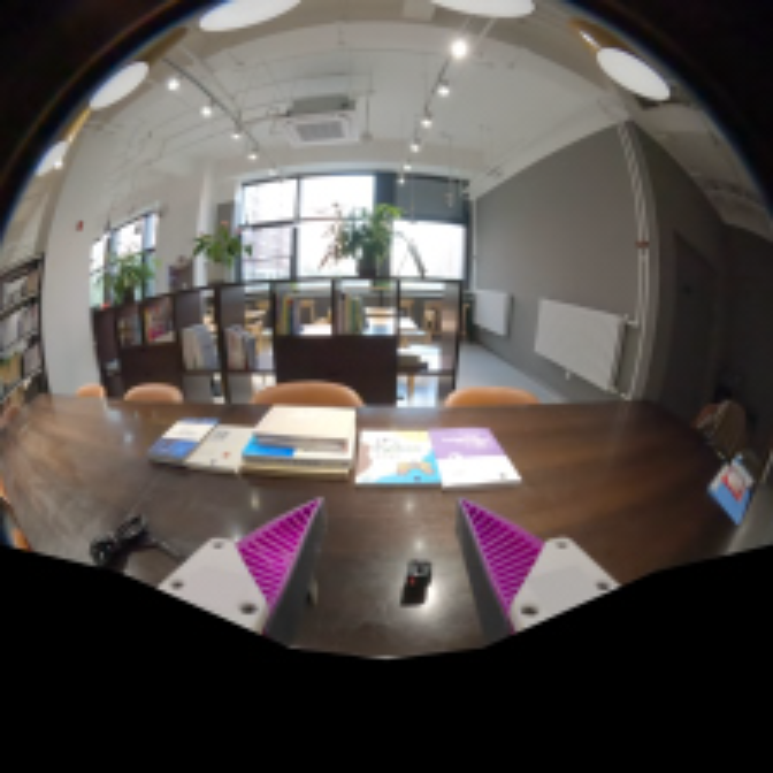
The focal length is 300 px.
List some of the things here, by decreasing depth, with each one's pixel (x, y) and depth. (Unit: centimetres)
1. white radiator: [491, 312], 508.1 cm
2. white radiator: [584, 343], 260.6 cm
3. dark wooden bookshelf: [364, 364], 184.1 cm
4. green potted plant: [222, 246], 179.5 cm
5. green potted plant: [364, 236], 172.1 cm
6. orange chair: [474, 395], 115.1 cm
7. orange chair: [308, 391], 111.9 cm
8. orange chair: [150, 391], 108.5 cm
9. purple and white book: [467, 457], 74.4 cm
10. blue book: [184, 436], 74.0 cm
11. thick white book: [333, 429], 71.9 cm
12. thick white book: [222, 453], 70.4 cm
13. blue book: [257, 453], 66.1 cm
14. small black device: [419, 574], 37.2 cm

